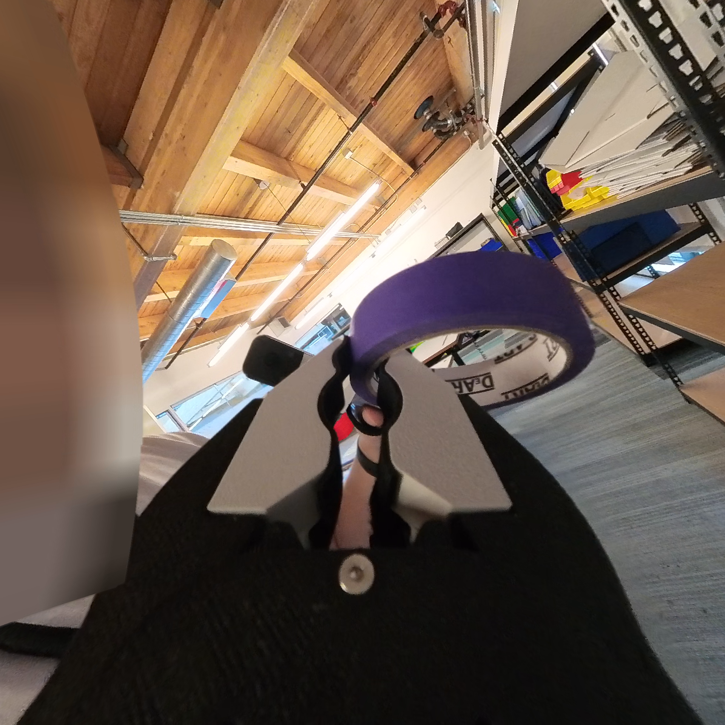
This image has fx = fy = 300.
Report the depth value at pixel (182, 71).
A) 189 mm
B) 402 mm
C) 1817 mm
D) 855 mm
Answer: C)
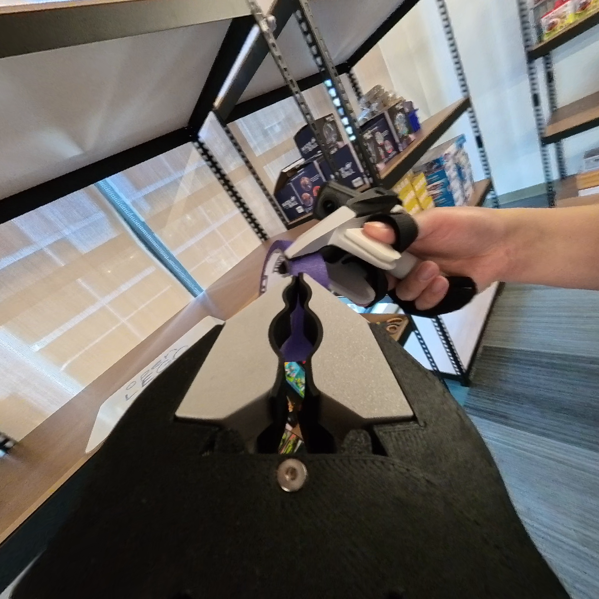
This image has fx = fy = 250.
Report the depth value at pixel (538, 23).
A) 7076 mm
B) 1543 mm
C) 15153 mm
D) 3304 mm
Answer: B)
